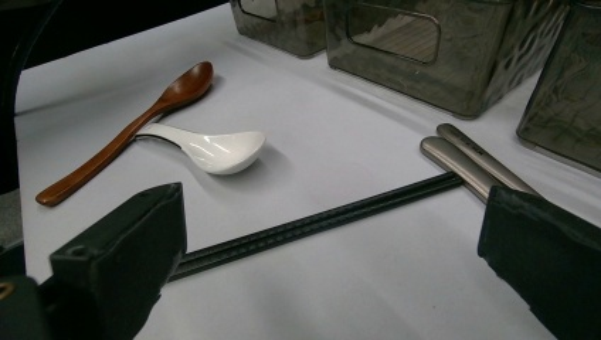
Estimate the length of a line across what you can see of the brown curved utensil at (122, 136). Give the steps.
True span ~ 17.4 cm
Opposite edges: (37, 201), (211, 70)
Span in pixels = sqrt((211 - 37)**2 + (201 - 70)**2) = 218 px
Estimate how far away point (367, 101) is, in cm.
24.6
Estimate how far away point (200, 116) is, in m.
0.27
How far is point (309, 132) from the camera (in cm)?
22.9
